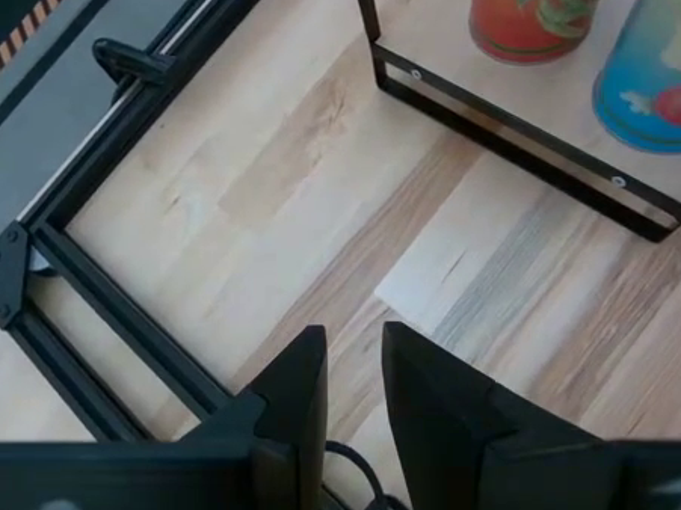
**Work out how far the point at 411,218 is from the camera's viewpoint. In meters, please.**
0.318 meters.

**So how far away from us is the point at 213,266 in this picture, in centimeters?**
33.2 centimeters.

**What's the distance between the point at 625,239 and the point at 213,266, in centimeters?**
25.5 centimeters.

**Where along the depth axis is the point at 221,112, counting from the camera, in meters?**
0.370 meters.

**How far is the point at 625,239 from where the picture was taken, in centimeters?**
29.1 centimeters.

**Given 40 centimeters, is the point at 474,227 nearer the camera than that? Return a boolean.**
True

